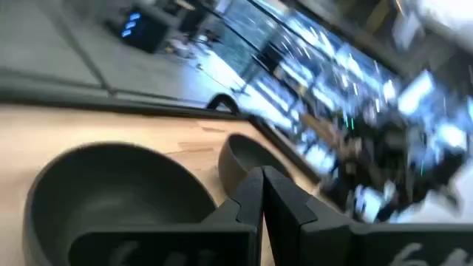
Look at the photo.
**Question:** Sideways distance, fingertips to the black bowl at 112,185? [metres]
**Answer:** 0.14m left

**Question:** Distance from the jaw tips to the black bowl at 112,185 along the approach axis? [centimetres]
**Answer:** ~11cm

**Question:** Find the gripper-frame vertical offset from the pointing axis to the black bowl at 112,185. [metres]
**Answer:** 0.07m down

